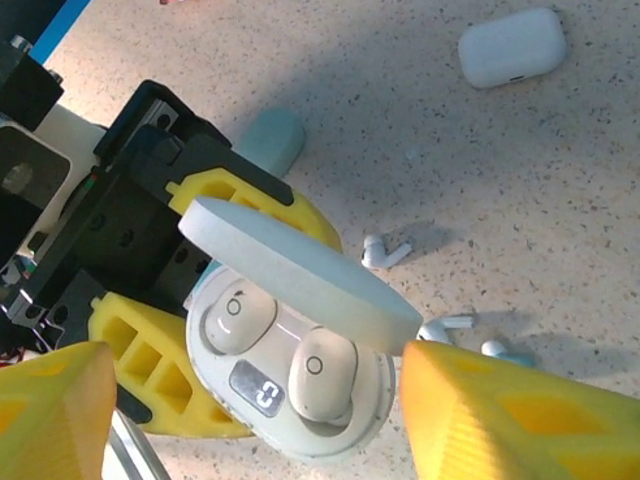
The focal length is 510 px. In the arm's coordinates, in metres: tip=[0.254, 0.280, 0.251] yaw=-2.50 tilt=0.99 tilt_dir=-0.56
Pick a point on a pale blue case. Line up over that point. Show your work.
Pale blue case: at (267, 134)
Spot straight below the gripper: (323, 376)
Offset right in the picture ≈ -0.106 m
Offset up in the picture ≈ 0.183 m
Picture right, in the arm's axes = (cos(yaw), sin(yaw)) = (cos(-2.50), sin(-2.50)) = (-0.801, -0.598)
Picture up, in the arm's axes = (-sin(yaw), cos(yaw)) = (0.598, -0.801)
Move = offset right × picture right + offset up × picture up = -0.106 × (-0.801, -0.598) + 0.183 × (0.598, -0.801) = (0.194, -0.083) m
Target = tip + move = (0.254, 0.280) + (0.194, -0.083) = (0.448, 0.197) m
Length of the move = √(0.194² + (-0.083)²) = 0.211 m
Lined up before moving (within 0.02 m)? 0.211 ≥ 0.02, so no
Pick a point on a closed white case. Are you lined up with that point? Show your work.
Closed white case: at (511, 48)
Spot straight below the gripper: (323, 376)
Offset right in the picture ≈ 0.065 m
Offset up in the picture ≈ 0.197 m
Picture right, in the arm's axes = (cos(yaw), sin(yaw)) = (cos(-2.50), sin(-2.50)) = (-0.801, -0.598)
Picture up, in the arm's axes = (-sin(yaw), cos(yaw)) = (0.598, -0.801)
Move = offset right × picture right + offset up × picture up = 0.065 × (-0.801, -0.598) + 0.197 × (0.598, -0.801) = (0.066, -0.197) m
Target = tip + move = (0.254, 0.280) + (0.066, -0.197) = (0.320, 0.083) m
Length of the move = √(0.066² + (-0.197)²) = 0.208 m
Lined up (within 0.02 m)? 0.208 ≥ 0.02, so no
